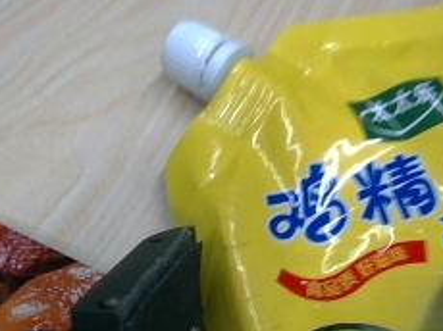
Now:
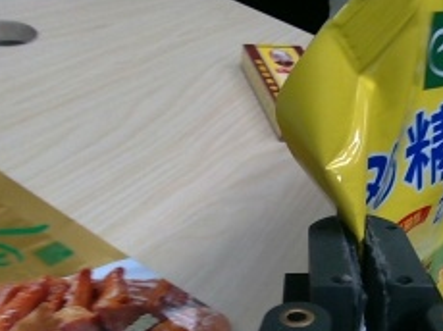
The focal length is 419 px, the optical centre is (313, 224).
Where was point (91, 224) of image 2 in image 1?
out of view
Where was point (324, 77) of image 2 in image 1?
moved
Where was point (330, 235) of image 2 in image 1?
on the gripper
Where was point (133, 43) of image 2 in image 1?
out of view
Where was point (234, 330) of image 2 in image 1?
hidden
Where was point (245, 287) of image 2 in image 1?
[167, 206]
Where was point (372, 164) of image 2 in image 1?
moved
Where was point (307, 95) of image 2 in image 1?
moved
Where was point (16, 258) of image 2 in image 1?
out of view
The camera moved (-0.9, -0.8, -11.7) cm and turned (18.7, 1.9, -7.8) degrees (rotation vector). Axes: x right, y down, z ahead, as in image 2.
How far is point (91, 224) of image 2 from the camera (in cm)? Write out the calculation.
Same point in image 1: out of view, so can't triangulate
Depth ≈ 23.7 cm
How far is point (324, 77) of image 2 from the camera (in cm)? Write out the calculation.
Same point in image 1: it moved, so can't triangulate
Depth ≈ 9.1 cm
